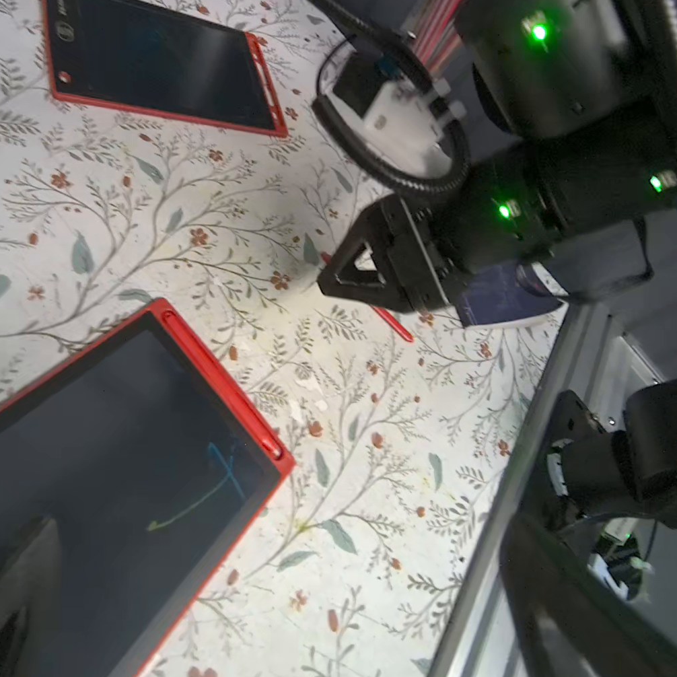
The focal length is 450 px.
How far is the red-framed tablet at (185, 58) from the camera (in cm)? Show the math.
Actual size ≈ 22.2 cm
Edges: (45, 35), (269, 72)
Size in pixels = √((269 − 45)² + (72 − 35)²) = 227 px
Depth = focal length × actual size / size in pixels = 450 × 22.2 / 227 = 44.0 cm
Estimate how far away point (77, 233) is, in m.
0.314
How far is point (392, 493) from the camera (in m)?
0.339
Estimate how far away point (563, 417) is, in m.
0.468
